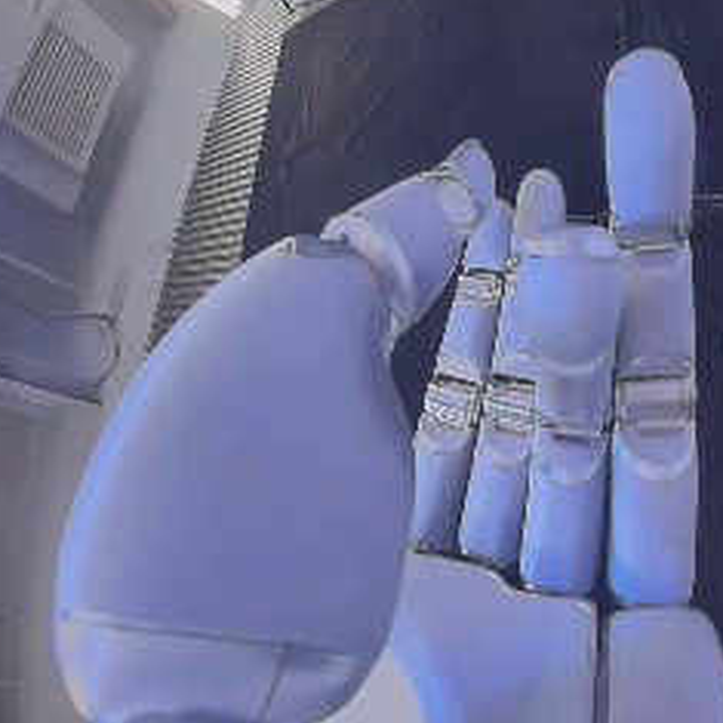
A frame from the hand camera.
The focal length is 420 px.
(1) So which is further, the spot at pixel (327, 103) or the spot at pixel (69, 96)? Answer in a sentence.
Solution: It would be the spot at pixel (69, 96).
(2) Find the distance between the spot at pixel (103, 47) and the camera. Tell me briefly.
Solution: Depth: 1.61m.
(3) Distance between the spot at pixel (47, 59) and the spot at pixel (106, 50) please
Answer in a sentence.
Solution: I'd say 0.32m.
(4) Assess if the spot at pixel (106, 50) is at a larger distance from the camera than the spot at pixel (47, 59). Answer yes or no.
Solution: Yes
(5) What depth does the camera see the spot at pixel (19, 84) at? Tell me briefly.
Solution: Maybe 1.33m.
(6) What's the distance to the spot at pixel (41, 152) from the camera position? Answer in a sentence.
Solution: It's 1.52m away.
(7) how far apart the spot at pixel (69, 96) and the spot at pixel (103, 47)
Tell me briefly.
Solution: Just about 0.28m.
